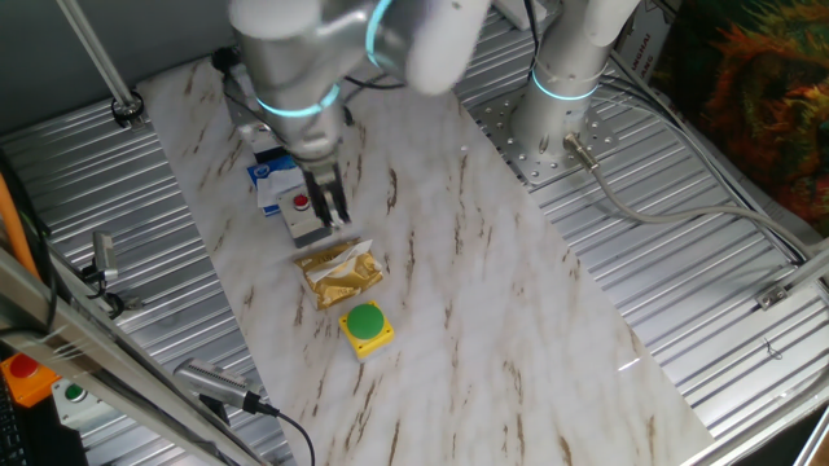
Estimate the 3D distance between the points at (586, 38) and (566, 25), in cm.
3.8
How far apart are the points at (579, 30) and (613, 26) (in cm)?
5.4
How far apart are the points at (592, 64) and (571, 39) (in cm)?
6.9
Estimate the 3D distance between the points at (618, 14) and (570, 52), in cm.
9.7
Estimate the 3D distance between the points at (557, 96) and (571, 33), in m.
0.142
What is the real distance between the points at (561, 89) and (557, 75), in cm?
3.3
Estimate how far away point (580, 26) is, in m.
0.947
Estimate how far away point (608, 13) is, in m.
0.911
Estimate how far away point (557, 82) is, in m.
1.064
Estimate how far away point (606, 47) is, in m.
1.003
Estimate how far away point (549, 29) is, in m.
1.017
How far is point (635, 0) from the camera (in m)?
0.930
